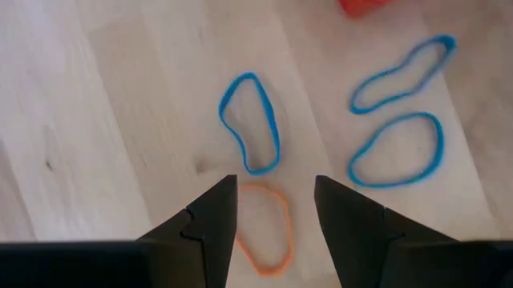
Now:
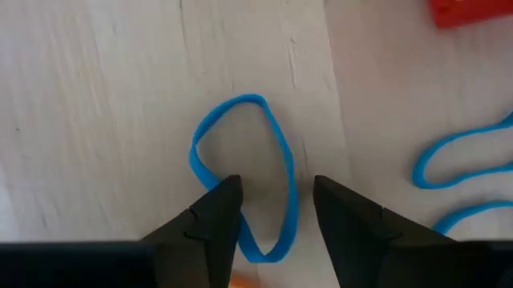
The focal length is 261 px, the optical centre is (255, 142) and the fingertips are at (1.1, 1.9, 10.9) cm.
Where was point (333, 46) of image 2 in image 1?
[289, 39]
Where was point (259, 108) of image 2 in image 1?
[253, 80]
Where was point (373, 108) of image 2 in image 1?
[320, 71]
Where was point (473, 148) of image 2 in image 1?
[385, 83]
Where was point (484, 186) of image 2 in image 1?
[396, 107]
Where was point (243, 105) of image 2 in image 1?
[244, 80]
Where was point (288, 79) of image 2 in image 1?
[266, 60]
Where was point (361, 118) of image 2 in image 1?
[314, 78]
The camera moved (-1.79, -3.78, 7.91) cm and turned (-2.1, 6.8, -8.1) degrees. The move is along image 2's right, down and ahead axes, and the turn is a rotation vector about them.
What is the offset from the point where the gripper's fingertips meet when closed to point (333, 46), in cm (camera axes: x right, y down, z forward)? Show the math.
Match in image 1: (289, 39)
Lens distortion: small
With the camera's turn undone = (289, 39) rotated by (2.1, -6.8, 8.1) degrees = (273, 33)
Shift in x = 273 - 333 = -60 px
Pixels from centre = 273 - 255 = 18 px
Depth = (focal length × move right - pixels from centre × move ahead) / shift = (261 × (-1.79) - 18 × 7.91) / (-60) = (-467.19 - 142.38) / (-60) = -609.57 / (-60) = 10.2 cm
Right of the camera = (x - centre x) × depth / focal length = (333 - 255) × 10.2 / 261 = 3.0 cm
Down from the camera = (y - centre y) × depth / focal length = (46 - 142) × 10.2 / 261 = -3.8 cm
From the fingertips = (right, down, depth) - fingertips = (3.0, -3.8, 10.2) - (1.1, 1.9, 10.9) = (1.9, -5.7, -0.7) cm
Between the fingers? no
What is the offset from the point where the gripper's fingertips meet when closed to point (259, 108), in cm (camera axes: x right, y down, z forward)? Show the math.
Match in image 1: (253, 80)
Lens distortion: small
With the camera's turn undone = (253, 80) rotated by (2.1, -6.8, 8.1) degrees = (231, 68)
Shift in y = 68 - 108 = -40 px
Pixels from centre = 68 - 142 = -74 px
Depth = (focal length × move down - pixels from centre × move ahead) / shift = (261 × (-3.78) - (-74) × 7.91) / (-40) = (-986.58 - (-585.34)) / (-40) = -401.24 / (-40) = 10.0 cm
Right of the camera = (x - centre x) × depth / focal length = (259 - 255) × 10.0 / 261 = 0.2 cm
Down from the camera = (y - centre y) × depth / focal length = (108 - 142) × 10.0 / 261 = -1.3 cm
From the fingertips = (right, down, depth) - fingertips = (0.2, -1.3, 10.0) - (1.1, 1.9, 10.9) = (-0.9, -3.2, -0.9) cm
Between the fingers? no
